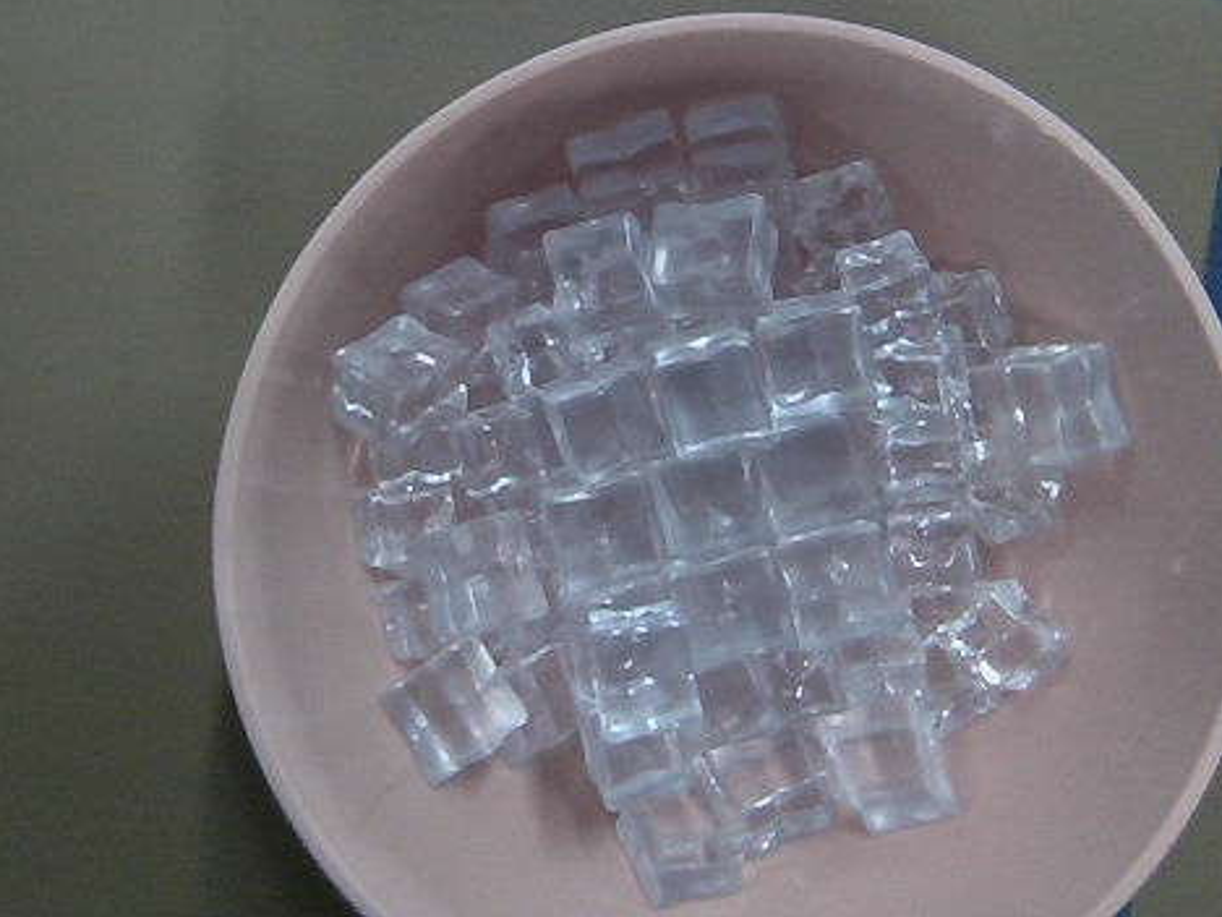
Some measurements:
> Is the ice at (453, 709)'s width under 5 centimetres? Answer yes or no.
yes
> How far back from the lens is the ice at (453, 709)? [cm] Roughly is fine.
I'd say 28 centimetres.
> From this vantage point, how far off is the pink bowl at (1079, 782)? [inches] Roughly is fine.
Roughly 10 inches.
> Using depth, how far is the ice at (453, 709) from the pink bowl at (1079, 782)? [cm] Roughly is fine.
14 centimetres
